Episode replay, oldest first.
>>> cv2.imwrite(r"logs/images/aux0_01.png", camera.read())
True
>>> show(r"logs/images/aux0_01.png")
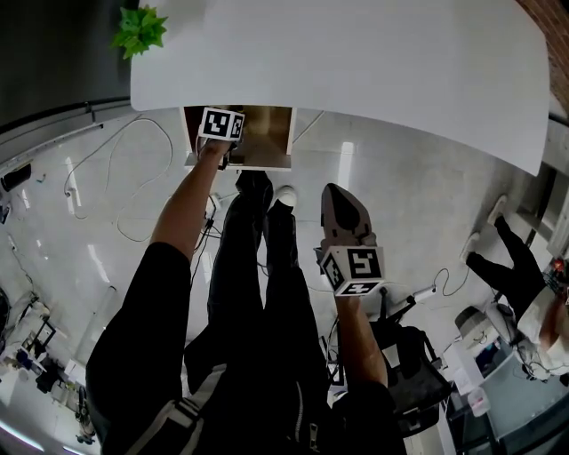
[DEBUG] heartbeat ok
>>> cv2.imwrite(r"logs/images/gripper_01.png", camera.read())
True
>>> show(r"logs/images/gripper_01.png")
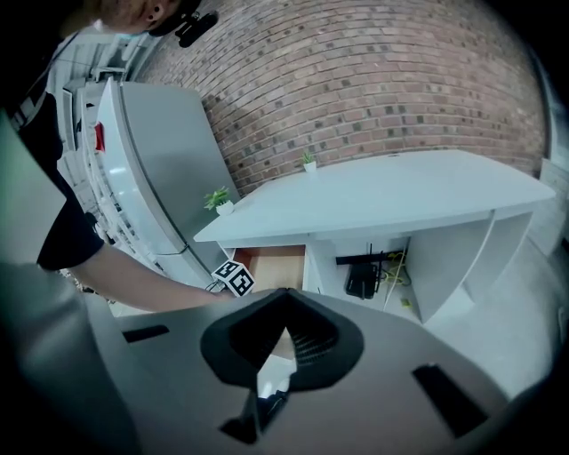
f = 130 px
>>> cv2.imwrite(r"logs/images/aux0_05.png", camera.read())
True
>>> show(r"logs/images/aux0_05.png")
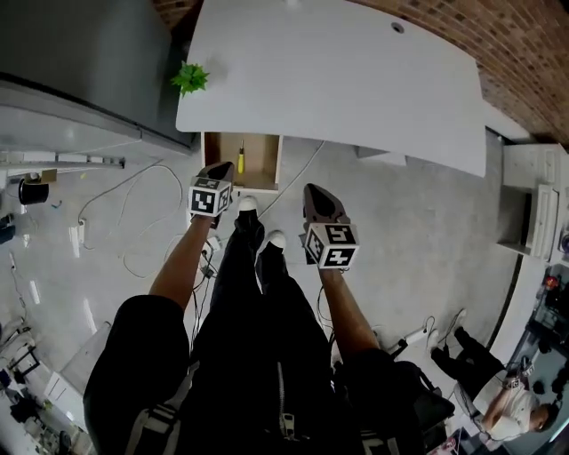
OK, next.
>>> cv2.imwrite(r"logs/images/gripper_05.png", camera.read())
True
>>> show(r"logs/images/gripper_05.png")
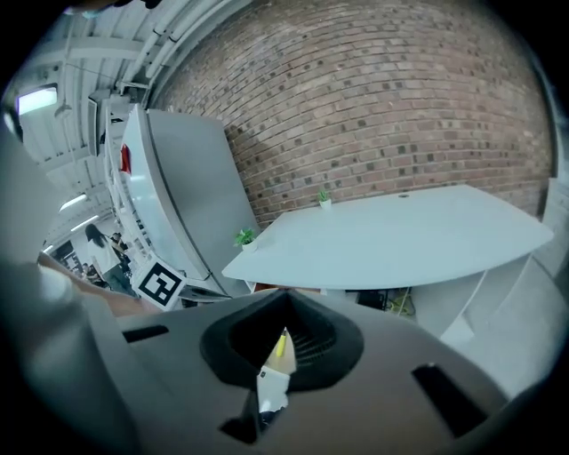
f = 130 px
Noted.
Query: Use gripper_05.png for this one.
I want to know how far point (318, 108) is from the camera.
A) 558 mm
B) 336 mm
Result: A) 558 mm
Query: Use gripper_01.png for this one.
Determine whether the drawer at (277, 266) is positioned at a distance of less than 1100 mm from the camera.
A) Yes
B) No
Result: A) Yes
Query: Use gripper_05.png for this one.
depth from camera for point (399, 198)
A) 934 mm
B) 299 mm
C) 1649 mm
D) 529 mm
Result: D) 529 mm
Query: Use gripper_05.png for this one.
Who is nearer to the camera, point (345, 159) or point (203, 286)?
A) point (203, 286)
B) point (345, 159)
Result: A) point (203, 286)
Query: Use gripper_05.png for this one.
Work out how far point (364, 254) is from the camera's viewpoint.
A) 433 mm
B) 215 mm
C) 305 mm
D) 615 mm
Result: C) 305 mm
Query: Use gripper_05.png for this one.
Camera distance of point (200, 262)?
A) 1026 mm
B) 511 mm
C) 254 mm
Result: B) 511 mm
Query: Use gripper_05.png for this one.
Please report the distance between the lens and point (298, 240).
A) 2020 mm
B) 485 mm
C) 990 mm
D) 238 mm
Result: B) 485 mm
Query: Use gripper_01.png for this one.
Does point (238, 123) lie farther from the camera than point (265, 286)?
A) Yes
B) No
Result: A) Yes
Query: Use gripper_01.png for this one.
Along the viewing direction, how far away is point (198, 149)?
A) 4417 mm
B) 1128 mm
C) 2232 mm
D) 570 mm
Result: D) 570 mm
